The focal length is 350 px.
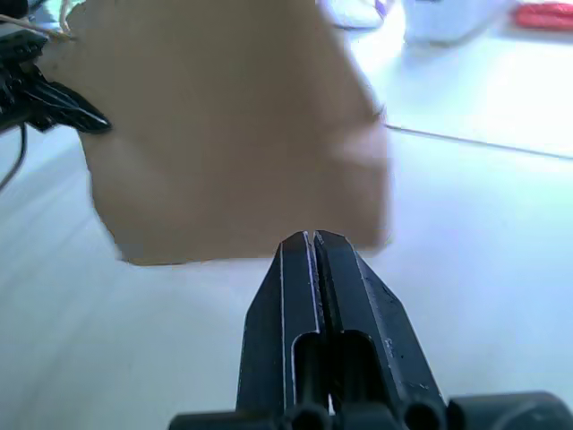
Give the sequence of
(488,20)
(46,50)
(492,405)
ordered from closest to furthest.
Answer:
(492,405)
(46,50)
(488,20)

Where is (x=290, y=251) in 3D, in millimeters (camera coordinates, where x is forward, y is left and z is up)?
(80, -2, -8)

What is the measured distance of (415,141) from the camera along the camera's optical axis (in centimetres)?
29.6

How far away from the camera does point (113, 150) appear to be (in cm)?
24.0

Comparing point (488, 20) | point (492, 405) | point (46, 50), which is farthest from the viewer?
point (488, 20)

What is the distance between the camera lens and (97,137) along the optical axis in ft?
0.788

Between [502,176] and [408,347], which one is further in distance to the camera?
[502,176]

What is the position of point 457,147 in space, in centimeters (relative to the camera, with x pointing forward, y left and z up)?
(27.9, -14.0, 5.5)

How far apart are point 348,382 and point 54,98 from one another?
0.260 meters

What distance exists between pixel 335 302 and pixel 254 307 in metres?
0.016

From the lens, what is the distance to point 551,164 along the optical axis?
245 millimetres

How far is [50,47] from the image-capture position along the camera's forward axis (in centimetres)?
22.4

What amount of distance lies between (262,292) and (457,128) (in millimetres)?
283

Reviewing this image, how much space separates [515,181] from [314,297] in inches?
9.36

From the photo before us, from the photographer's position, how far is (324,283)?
7.2 centimetres

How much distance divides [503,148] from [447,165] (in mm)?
45

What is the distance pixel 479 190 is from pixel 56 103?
0.966 feet

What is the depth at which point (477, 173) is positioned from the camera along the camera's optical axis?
25.6cm

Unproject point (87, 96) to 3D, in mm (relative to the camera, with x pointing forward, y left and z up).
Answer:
(230, 129, 79)

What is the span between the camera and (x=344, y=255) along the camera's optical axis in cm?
7.8

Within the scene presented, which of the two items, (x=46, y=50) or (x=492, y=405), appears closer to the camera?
(x=492, y=405)

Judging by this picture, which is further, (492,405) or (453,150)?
(453,150)

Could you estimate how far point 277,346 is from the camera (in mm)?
61
